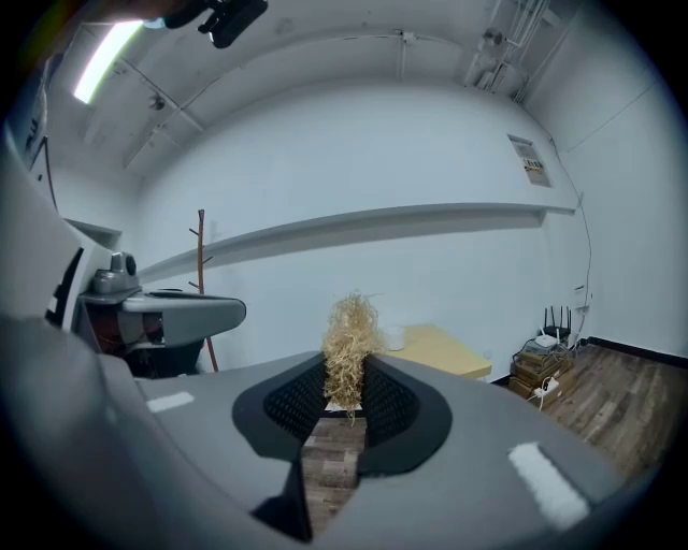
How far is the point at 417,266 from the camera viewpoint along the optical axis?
1.003 metres

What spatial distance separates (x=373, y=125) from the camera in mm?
926

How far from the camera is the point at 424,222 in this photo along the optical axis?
1007 millimetres

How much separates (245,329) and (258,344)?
0.159 m

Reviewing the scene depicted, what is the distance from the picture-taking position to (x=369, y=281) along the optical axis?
103.6 centimetres

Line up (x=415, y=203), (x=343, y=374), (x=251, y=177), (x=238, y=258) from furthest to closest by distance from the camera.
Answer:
(x=238, y=258) → (x=251, y=177) → (x=415, y=203) → (x=343, y=374)

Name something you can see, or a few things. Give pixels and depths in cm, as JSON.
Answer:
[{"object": "straw-coloured fibre scrubber", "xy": [349, 345], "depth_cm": 8.4}]

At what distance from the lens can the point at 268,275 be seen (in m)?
1.119

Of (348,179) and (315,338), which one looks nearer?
(348,179)

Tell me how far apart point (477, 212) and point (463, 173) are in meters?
0.300

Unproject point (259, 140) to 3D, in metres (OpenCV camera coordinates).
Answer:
(-0.696, -1.078, 1.013)

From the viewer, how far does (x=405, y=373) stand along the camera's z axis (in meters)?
0.070

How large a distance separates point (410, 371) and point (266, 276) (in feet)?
3.988

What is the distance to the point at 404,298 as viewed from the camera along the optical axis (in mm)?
1005

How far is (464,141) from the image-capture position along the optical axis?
0.842 meters

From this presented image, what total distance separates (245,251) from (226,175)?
66.9 cm

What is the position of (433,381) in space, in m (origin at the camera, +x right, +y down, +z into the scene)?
(0.040, 0.050, 0.060)

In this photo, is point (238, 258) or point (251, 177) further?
point (238, 258)
